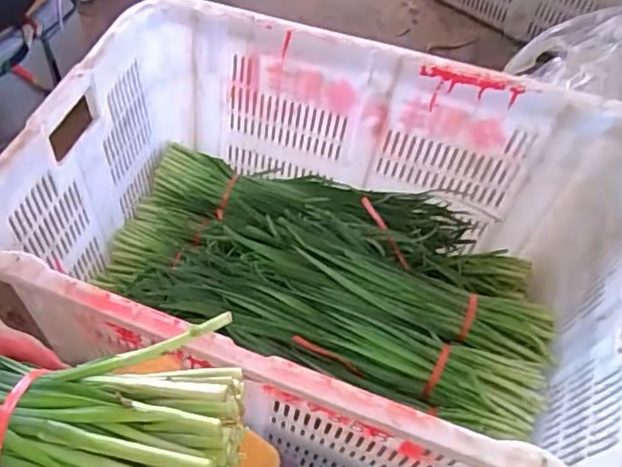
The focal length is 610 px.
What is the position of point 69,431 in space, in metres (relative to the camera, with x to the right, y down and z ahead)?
(-0.111, 0.091, 0.255)

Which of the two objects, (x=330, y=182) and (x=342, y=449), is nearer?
(x=342, y=449)

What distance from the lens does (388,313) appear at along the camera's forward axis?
80.1cm

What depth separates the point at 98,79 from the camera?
79.0 centimetres

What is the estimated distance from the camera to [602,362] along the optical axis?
0.67m

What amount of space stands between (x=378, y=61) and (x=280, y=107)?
0.17 meters

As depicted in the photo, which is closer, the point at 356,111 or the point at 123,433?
the point at 123,433

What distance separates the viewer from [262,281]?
789 millimetres

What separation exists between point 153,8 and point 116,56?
0.09 metres

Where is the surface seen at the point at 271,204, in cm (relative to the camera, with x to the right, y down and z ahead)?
(-6.8, -4.1, 94.9)

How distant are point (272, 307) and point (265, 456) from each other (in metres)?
0.31

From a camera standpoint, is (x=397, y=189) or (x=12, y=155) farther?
(x=397, y=189)

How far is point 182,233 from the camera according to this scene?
91.8 cm

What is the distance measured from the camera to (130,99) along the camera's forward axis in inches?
34.26

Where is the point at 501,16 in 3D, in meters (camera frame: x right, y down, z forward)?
(0.398, -0.467, 1.513)

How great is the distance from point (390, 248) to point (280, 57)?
30.4 cm

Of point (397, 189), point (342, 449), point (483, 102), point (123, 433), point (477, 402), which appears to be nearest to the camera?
point (123, 433)

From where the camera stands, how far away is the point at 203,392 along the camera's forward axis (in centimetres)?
27.3

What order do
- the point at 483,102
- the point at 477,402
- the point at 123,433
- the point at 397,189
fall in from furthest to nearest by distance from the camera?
the point at 397,189
the point at 483,102
the point at 477,402
the point at 123,433

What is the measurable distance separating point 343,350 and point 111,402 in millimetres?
494

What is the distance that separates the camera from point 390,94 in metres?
0.85

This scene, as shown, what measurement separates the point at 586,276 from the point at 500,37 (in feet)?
2.91

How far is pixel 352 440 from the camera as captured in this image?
62.2 cm
